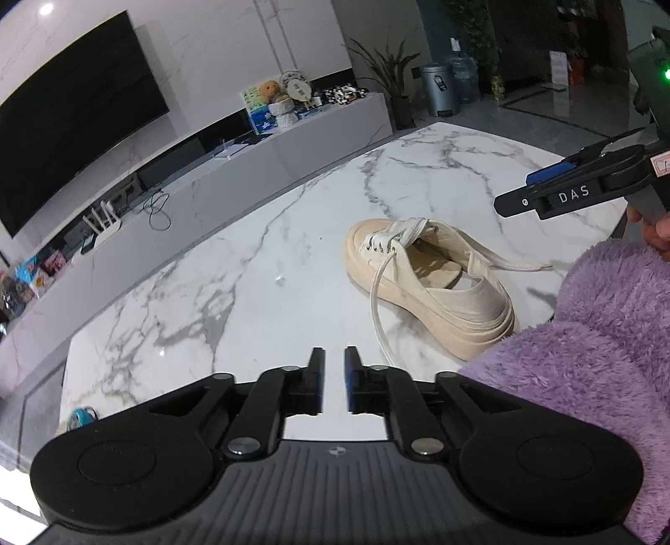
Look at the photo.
camera-nearest of the worktop near (260, 268) and the spot at pixel (304, 385): the spot at pixel (304, 385)
the spot at pixel (187, 79) depth from viewpoint: 1.35 m
depth order the spot at pixel (544, 59) vs the spot at pixel (104, 152) - farther: the spot at pixel (544, 59)
the spot at pixel (167, 151) observed depth: 1.54 m
the spot at pixel (248, 25) depth: 1.33 m
the spot at pixel (260, 201) distance from lens: 1.70 m
the worktop near (260, 268) to the spot at pixel (104, 152) dist: 1.46 m
